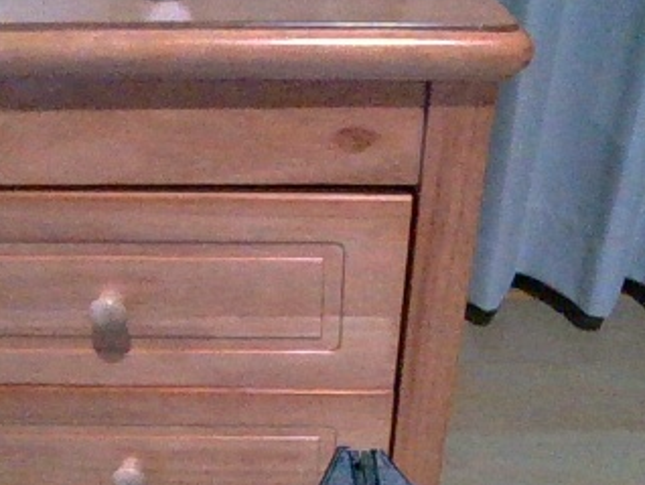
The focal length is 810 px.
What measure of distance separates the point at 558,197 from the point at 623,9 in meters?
0.240

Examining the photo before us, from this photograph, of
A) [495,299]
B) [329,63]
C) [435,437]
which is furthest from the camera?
[495,299]

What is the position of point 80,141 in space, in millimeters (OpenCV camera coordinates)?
(-140, -58, 464)

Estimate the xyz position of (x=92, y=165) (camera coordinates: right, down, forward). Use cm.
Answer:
(-13.5, -4.5, 47.2)

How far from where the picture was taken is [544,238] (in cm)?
108.3

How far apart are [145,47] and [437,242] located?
0.676 ft

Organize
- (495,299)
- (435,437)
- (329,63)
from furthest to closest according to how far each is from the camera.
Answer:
(495,299), (435,437), (329,63)

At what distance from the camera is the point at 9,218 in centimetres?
48.7

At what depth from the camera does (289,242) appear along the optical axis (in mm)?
502

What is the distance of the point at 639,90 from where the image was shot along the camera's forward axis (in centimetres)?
93.8

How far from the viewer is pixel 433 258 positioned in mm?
507

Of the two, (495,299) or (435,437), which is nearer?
(435,437)

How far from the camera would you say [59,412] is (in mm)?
561

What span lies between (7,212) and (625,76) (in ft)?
2.398

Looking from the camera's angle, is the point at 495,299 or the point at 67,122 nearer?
the point at 67,122

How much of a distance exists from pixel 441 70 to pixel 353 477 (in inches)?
14.59

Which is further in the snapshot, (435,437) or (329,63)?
(435,437)

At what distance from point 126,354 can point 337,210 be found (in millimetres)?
177

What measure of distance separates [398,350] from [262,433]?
0.388 feet

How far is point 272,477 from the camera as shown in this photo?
1.955ft

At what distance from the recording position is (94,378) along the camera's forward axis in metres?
0.547

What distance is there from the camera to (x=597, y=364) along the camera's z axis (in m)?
1.046

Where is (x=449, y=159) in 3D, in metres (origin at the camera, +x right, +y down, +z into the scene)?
(0.072, -0.047, 0.473)
